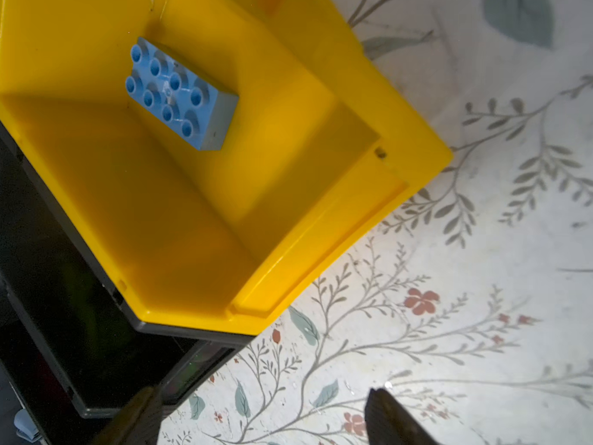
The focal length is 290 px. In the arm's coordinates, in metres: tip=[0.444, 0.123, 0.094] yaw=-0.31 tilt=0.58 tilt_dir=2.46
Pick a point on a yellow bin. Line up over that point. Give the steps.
Yellow bin: at (313, 236)
Where the gripper would land: (345, 302)
Gap right in the picture ≈ -0.004 m
Gap up in the picture ≈ 0.044 m
Picture right, in the arm's axes = (cos(yaw), sin(yaw)) = (cos(-0.31), sin(-0.31)) = (0.952, -0.305)
Picture up, in the arm's axes = (-sin(yaw), cos(yaw)) = (0.305, 0.952)
Move = gap right * picture right + gap up * picture up = -0.004 * (0.952, -0.305) + 0.044 * (0.305, 0.952) = (0.010, 0.043) m
Goal = tip + move = (0.444, 0.123) + (0.010, 0.043) = (0.454, 0.166) m
Length of the move = sqrt(0.010^2 + 0.043^2) = 0.044 m
Lined up before moving (within 0.02 m)? 0.044 >= 0.02, so no
